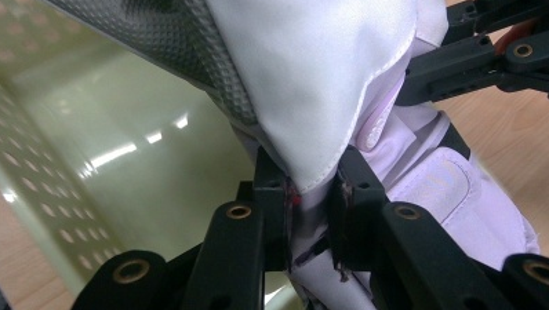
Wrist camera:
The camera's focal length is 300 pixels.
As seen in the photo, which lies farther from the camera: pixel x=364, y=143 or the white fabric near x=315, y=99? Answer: pixel x=364, y=143
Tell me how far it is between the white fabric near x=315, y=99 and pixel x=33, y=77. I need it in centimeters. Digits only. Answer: 23.6
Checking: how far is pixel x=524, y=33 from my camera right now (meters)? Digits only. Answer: 0.123
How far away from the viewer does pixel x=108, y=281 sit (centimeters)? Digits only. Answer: 5.3
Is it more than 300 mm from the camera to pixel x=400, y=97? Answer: No.
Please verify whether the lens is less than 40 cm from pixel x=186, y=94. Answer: Yes.
